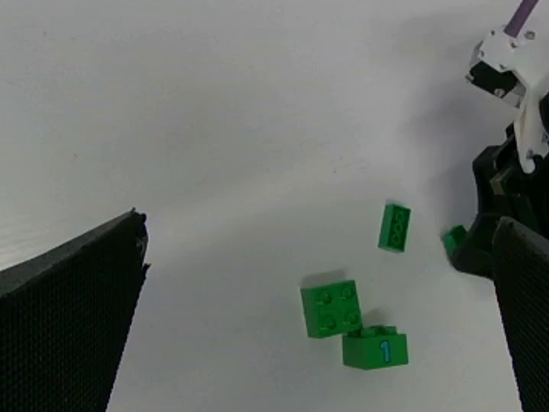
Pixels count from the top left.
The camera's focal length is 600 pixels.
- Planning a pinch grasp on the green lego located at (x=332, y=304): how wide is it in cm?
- 3.4 cm
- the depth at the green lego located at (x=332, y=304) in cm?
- 38.0 cm
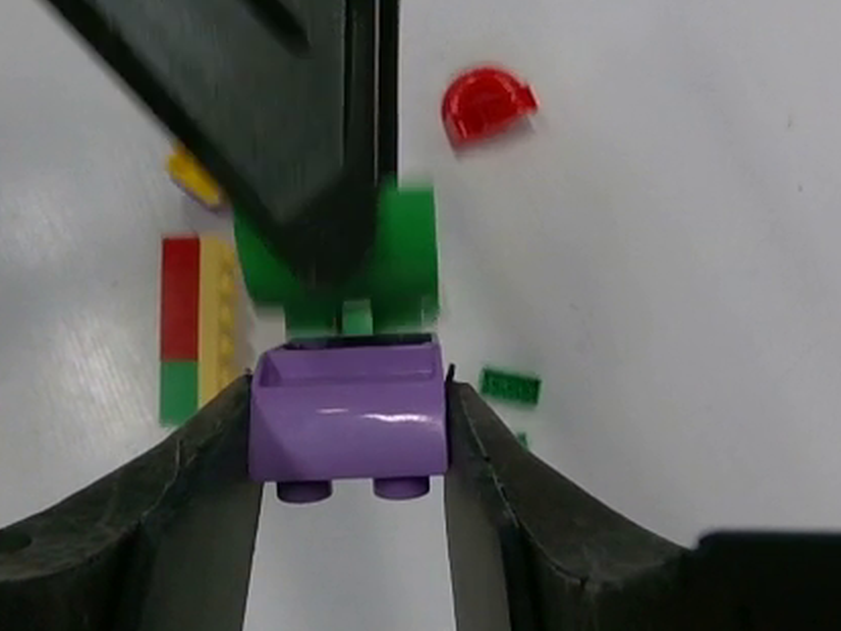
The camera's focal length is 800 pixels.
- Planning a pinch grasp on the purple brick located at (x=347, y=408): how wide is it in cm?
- 3.1 cm
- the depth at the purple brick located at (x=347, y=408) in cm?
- 12.6 cm
